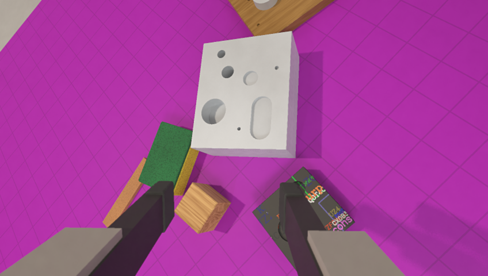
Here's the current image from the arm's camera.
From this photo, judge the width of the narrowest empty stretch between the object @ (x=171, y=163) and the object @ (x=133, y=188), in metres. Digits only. 0.008
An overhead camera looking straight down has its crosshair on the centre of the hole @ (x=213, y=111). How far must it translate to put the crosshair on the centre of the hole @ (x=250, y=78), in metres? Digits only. 0.063
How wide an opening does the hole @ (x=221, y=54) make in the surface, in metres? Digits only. 0.012
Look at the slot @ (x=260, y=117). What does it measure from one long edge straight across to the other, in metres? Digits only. 0.025
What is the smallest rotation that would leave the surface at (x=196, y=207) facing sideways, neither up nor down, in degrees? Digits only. 90
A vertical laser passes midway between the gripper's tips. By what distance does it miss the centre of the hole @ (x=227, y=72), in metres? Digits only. 0.175
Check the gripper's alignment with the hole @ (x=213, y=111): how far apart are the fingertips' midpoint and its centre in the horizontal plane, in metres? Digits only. 0.138
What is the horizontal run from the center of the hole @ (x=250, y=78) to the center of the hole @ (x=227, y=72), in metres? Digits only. 0.034
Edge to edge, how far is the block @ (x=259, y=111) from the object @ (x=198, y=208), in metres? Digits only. 0.043
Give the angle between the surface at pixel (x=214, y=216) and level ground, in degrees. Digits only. 90
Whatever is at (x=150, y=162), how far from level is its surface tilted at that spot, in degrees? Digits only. 0
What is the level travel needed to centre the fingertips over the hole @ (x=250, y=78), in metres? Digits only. 0.152
